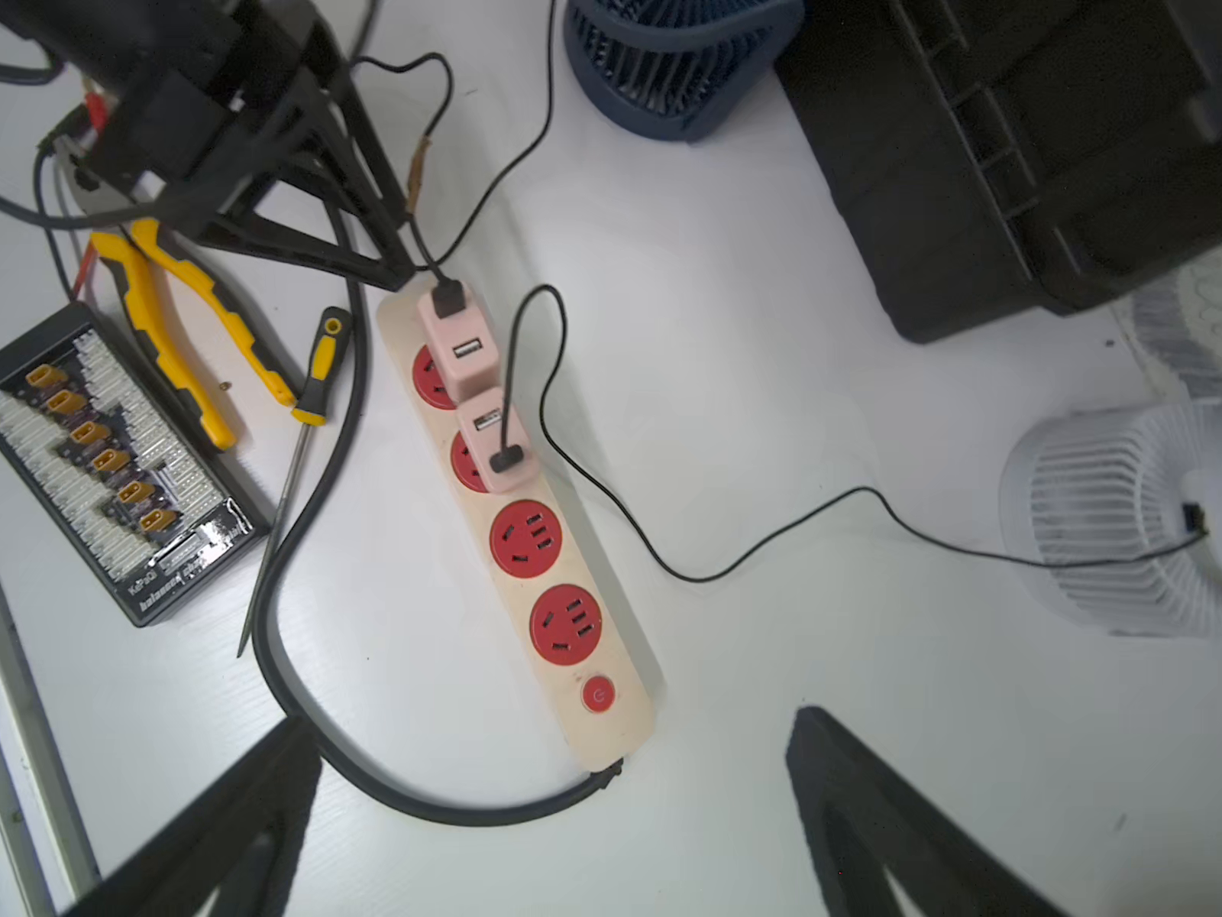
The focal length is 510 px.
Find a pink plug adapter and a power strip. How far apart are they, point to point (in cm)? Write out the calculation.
Pink plug adapter: at (477, 415), depth: about 24.6 cm
Power strip: at (538, 571), depth: about 26.4 cm
Offset across the image: about 7.9 cm
Depth offset = 26.4 - 24.6 = 1.8 cm
Distance = sqrt(offset across the image^2 + depth offset^2) = sqrt(7.9^2 + 1.8^2) = 8.1 cm
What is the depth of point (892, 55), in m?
0.279
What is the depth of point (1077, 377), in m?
0.380
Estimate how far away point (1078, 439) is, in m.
0.320
